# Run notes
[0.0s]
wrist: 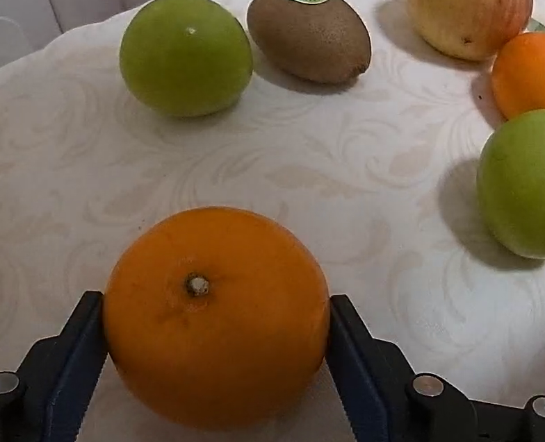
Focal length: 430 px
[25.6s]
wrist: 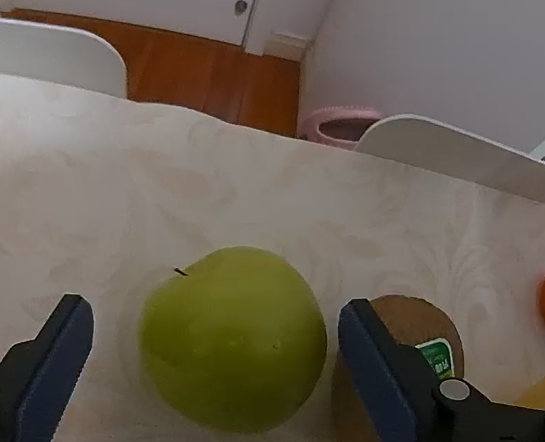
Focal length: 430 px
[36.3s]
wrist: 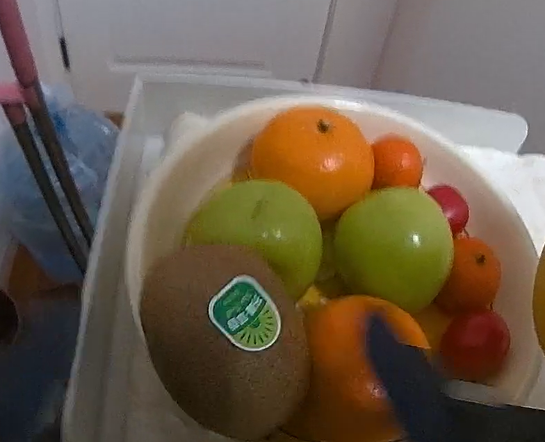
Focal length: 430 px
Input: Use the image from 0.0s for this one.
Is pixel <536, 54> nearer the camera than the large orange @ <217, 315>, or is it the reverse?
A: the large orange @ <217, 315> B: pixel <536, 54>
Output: A
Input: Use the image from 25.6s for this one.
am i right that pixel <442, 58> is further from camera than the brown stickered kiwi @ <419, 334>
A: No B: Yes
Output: B
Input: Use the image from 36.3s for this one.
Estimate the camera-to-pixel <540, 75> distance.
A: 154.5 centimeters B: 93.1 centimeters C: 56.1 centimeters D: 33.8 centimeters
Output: C
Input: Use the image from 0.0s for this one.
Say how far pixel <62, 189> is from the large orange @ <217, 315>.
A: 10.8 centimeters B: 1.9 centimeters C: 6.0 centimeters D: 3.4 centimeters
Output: A
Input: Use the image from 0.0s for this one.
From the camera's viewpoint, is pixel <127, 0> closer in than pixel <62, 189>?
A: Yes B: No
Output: B
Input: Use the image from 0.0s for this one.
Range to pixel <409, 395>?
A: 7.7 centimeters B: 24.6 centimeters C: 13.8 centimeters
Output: A
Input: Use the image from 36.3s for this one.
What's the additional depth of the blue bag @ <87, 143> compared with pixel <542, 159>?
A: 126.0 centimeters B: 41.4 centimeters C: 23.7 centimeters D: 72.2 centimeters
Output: B
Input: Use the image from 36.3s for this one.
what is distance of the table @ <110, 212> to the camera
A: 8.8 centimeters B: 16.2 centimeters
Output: B
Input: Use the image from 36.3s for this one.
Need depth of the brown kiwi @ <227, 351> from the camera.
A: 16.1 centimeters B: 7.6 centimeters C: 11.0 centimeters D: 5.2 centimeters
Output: C
